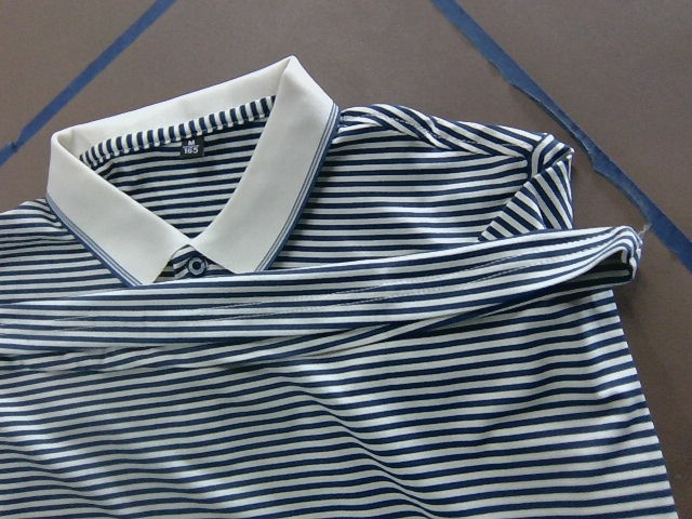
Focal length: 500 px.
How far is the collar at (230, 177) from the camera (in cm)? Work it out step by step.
Actual size ≈ 16.8 cm
Edges: (70, 229), (326, 147)
Size in the image = √((326 − 70)² + (229 − 147)²) = 269 px
Distance = focal length × actual size ÷ size in the image = 500 × 16.8 ÷ 269 = 31.2 cm
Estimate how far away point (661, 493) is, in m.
0.234
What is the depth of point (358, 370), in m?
0.268
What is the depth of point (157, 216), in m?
0.304
